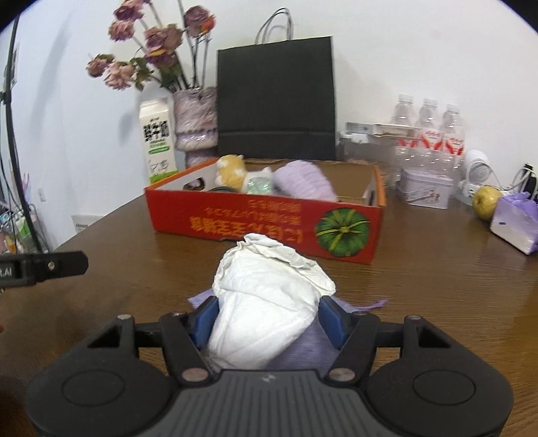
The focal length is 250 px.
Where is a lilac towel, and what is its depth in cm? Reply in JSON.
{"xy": [301, 179], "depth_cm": 28.2}
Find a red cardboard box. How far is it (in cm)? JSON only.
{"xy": [342, 229], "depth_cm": 25.2}
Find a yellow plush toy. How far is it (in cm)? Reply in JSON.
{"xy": [230, 166], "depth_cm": 44.1}
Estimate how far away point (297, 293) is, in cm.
12.8
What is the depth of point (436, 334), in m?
0.070
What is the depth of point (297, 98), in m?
0.418
